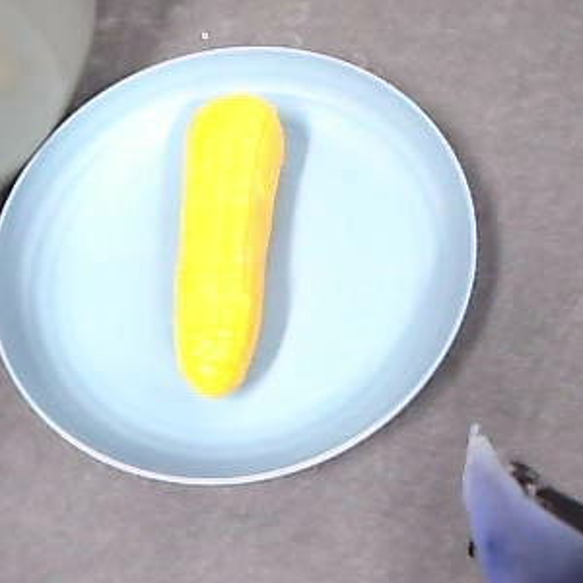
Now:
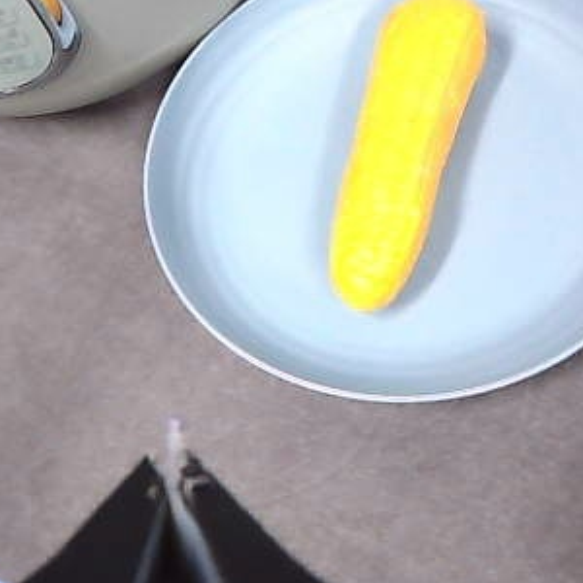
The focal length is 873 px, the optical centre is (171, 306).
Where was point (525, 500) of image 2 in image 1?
[395, 550]
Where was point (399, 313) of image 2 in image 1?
[250, 393]
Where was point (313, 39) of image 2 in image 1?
[131, 149]
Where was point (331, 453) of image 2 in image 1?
[211, 541]
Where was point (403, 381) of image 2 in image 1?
[264, 458]
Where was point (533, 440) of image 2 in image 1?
[391, 491]
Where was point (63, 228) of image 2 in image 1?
out of view
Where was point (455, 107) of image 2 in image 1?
[265, 195]
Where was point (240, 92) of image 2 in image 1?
[71, 208]
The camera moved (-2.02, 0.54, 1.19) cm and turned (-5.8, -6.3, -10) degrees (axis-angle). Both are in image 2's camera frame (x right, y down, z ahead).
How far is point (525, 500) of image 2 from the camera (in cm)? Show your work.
Same point in image 1: (395, 550)
Lens distortion: small
With the camera's turn undone = (395, 550) rotated by (5.8, 6.3, 10) degrees = (454, 507)
Disparity in x = 454 - 525 = -71 px
Pixels from centre = 454 - 171 = 283 px
Depth = (focal length · move right - pixels from centre · move ahead) / disparity = (873 · (-2.02) - 283 · 1.19) / (-71) = (-1763.46 - 336.77) / (-71) = -2100.23 / (-71) = 29.6 cm
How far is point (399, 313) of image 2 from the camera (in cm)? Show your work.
Same point in image 1: (250, 393)
Lens distortion: small
With the camera's turn undone = (250, 393) rotated by (5.8, 6.3, 10) degrees = (338, 326)
Disparity in x = 338 - 399 = -61 px
Pixels from centre = 338 - 171 = 167 px
Depth = (focal length · move right - pixels from centre · move ahead) / disparity = (873 · (-2.02) - 167 · 1.19) / (-61) = (-1763.46 - 198.73) / (-61) = -1962.19 / (-61) = 32.2 cm
